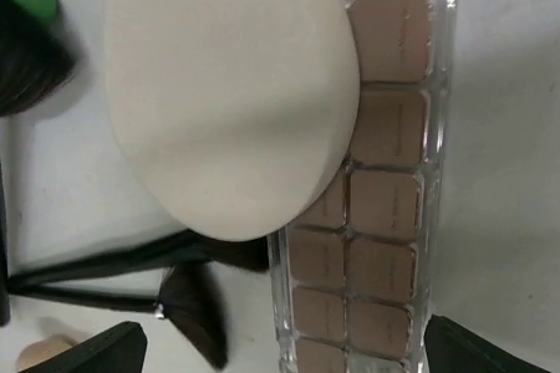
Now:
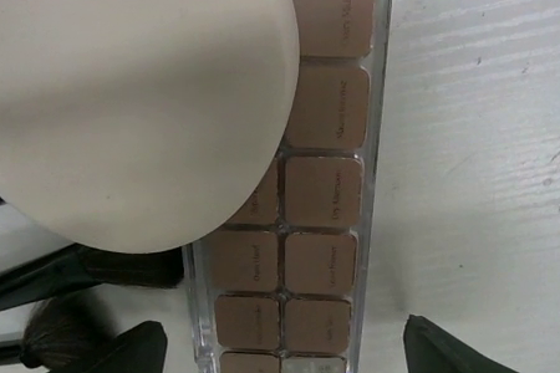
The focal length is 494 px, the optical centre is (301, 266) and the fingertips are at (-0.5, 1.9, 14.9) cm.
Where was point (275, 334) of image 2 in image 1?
[341, 329]
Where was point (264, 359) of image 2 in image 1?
[332, 350]
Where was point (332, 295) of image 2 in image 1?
[393, 301]
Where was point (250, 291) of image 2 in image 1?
[321, 286]
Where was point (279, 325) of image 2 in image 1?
[345, 321]
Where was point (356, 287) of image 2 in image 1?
[416, 298]
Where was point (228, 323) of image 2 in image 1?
[302, 312]
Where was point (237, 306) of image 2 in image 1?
[309, 298]
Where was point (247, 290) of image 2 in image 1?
[318, 285]
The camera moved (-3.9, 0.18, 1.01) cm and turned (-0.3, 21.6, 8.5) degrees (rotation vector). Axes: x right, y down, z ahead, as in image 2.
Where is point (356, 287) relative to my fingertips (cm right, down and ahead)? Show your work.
Match in image 1: (416, 298)
Lens distortion: small
Corrected for the turn = (416, 298) rotated by (0.3, -21.6, -8.5) degrees = (231, 292)
Parallax in x = 231 - 356 = -125 px
Pixels from centre = 231 - 301 = -70 px
Depth = (focal length · move right - pixels from centre · move ahead) / parallax = (494 · (-3.9) - (-70) · 1.01) / (-125) = (-1926.6 - (-70.7)) / (-125) = -1855.9 / (-125) = 14.8 cm
Right of the camera = (x - centre x) · depth / focal length = (356 - 301) · 14.8 / 494 = 1.6 cm
Down from the camera = (y - centre y) · depth / focal length = (287 - 266) · 14.8 / 494 = 0.6 cm
Offset = (right, down, depth) - fingertips = (1.6, 0.6, 14.8) - (-0.5, 1.9, 14.9) = (2.1, -1.3, -0.1) cm
Between the fingers? maybe
